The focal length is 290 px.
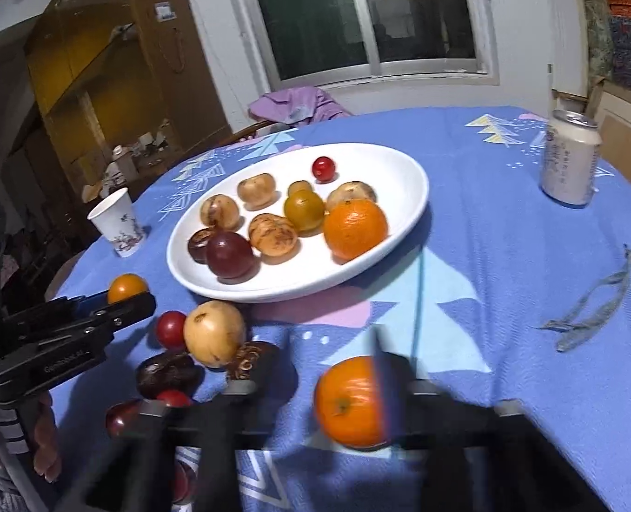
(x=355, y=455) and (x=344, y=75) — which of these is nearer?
(x=355, y=455)

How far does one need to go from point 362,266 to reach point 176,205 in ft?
1.291

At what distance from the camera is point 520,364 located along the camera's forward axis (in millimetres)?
122

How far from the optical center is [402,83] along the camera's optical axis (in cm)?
109.8

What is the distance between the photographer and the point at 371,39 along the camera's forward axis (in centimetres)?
106.2

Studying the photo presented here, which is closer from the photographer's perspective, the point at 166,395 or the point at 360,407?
the point at 360,407

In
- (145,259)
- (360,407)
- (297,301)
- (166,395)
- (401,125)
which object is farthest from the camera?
(401,125)

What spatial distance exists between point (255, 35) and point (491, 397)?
5.429 feet

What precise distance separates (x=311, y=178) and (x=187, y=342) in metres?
0.246

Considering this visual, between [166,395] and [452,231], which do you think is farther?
[452,231]

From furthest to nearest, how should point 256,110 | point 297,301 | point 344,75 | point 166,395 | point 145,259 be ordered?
1. point 344,75
2. point 256,110
3. point 145,259
4. point 297,301
5. point 166,395

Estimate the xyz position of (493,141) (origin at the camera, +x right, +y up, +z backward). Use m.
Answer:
(0.260, 0.174, -0.341)

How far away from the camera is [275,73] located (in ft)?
4.298

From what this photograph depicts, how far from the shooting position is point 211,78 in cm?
122.4

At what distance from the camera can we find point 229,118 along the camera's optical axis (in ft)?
4.572

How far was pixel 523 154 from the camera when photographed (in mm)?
295

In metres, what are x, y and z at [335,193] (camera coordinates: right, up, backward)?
(0.017, 0.053, -0.242)

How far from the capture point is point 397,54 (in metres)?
1.095

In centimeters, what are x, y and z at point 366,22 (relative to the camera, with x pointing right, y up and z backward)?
(21.9, 111.2, -100.8)

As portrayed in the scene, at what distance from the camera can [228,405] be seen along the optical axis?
0.073 meters

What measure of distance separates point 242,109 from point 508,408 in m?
1.598

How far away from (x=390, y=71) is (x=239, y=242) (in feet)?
4.443

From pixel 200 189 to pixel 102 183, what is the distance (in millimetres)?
1263
